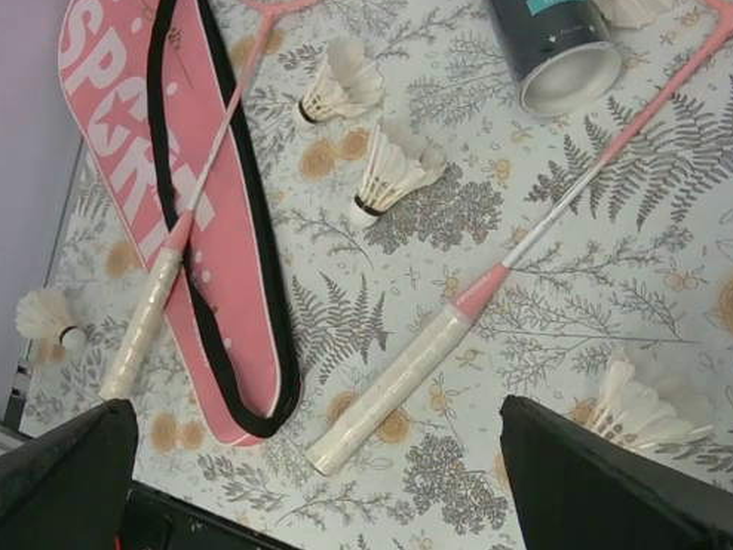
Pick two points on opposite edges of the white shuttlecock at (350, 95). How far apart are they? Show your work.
True span ~ 5.7 cm
Edge pixels: (314, 75), (370, 107)
Apparent span = sqrt((370 - 314)**2 + (107 - 75)**2) = 64 px
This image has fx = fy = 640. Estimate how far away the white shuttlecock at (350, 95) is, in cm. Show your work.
Depth = focal length * true span / apparent span = 640 * 5.7 / 64 = 57.0 cm
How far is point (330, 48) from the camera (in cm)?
53.3
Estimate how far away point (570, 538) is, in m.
0.108
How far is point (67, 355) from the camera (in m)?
0.757
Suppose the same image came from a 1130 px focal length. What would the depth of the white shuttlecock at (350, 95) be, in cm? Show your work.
Depth = focal length * true span / apparent span = 1130 * 5.7 / 64 = 100.6 cm
